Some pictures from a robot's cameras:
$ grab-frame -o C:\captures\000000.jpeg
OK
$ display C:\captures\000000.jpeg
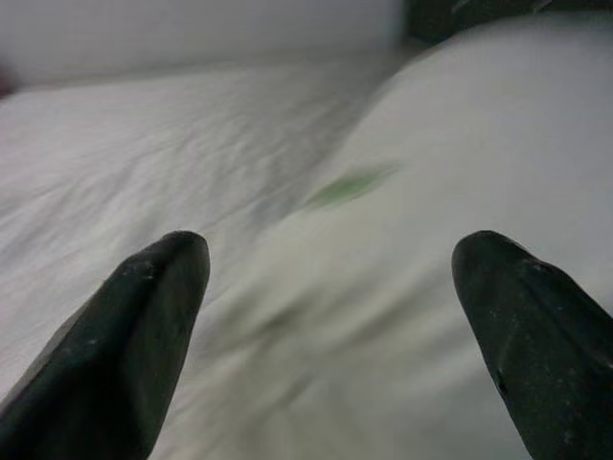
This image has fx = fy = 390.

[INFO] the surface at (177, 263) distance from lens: 0.081 m
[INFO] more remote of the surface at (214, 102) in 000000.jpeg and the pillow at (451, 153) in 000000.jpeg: The surface at (214, 102) in 000000.jpeg
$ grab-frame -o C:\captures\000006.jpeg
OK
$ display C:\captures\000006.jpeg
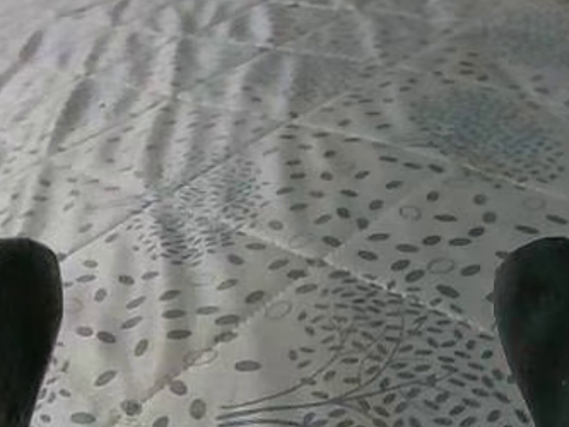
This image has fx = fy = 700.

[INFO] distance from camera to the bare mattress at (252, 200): 0.326 m
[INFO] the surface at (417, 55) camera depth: 0.455 m
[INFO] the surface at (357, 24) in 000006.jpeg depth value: 0.523 m
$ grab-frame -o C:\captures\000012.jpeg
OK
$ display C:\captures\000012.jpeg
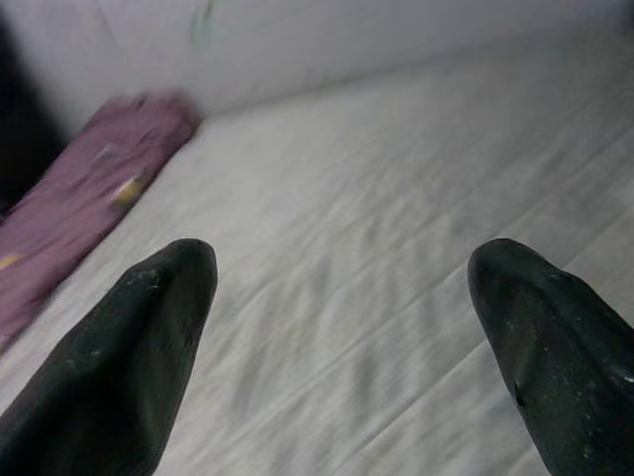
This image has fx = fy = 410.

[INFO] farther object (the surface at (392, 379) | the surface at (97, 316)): The surface at (392, 379)
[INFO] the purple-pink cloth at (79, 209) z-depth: 0.998 m
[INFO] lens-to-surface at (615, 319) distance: 0.064 m
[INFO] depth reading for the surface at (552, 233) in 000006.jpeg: 0.280 m
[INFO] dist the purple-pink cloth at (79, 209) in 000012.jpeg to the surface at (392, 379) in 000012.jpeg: 0.909 m
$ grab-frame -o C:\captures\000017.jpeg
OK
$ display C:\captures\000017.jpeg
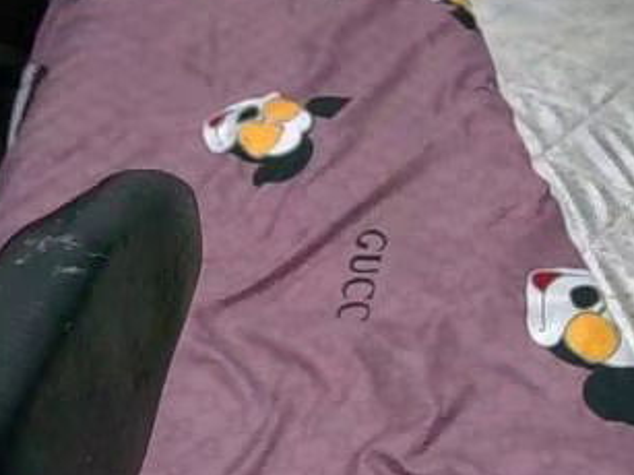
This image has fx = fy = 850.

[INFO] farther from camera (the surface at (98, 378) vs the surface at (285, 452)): The surface at (285, 452)
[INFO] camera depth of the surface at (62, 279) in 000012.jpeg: 0.809 m
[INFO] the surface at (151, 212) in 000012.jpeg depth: 0.924 m
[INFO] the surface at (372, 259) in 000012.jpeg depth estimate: 0.585 m
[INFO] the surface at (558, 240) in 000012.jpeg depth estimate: 0.514 m
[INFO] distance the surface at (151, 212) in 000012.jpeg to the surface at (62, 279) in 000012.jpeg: 0.224 m
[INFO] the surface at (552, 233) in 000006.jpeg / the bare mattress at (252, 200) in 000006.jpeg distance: 0.130 m
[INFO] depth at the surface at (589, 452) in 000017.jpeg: 0.455 m
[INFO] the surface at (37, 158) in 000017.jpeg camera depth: 0.696 m
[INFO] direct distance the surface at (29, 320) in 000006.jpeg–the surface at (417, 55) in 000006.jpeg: 0.401 m
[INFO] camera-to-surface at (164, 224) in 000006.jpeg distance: 0.318 m
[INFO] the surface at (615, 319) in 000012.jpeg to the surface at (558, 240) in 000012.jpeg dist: 0.520 m
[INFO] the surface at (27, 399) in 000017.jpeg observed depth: 0.064 m
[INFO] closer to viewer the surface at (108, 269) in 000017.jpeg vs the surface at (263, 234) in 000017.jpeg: The surface at (108, 269) in 000017.jpeg
